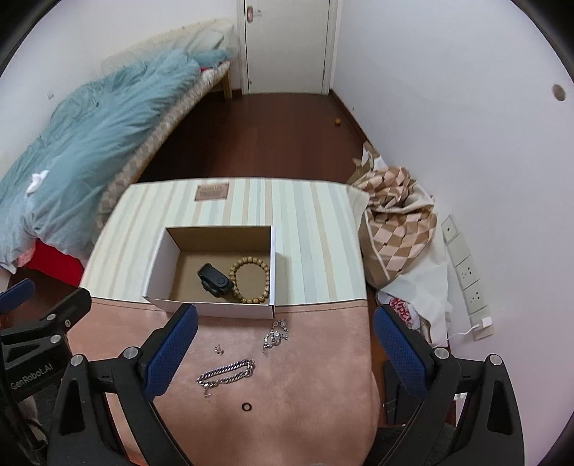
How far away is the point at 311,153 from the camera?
4.308ft

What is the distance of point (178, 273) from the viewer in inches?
13.72

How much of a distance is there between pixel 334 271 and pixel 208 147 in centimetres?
136.2

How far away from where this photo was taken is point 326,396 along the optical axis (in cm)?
25.1

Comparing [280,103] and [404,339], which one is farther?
[280,103]

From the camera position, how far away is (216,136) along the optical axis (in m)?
1.435

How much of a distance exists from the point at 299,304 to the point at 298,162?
109.0 centimetres

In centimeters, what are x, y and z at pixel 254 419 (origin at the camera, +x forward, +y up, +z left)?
(23.0, -24.0, 4.1)

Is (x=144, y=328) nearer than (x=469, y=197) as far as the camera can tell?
Yes

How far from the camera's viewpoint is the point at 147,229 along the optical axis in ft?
1.319

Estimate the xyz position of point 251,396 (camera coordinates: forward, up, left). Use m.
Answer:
(0.250, -0.209, 0.046)

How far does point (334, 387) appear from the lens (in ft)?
0.847

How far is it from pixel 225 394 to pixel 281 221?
1.027ft

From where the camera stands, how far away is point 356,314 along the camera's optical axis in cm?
31.9

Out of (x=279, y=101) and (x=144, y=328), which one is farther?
(x=279, y=101)

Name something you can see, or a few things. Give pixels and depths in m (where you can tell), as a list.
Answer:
- checked cloth [398, 222]: 0.730 m
- thick silver chain [227, 371]
- wooden bead bracelet [251, 281]
- black watch [214, 280]: 0.288 m
- open white cardboard box [158, 264]: 0.294 m

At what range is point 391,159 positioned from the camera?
3.436 ft

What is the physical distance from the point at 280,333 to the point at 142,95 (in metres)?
1.002
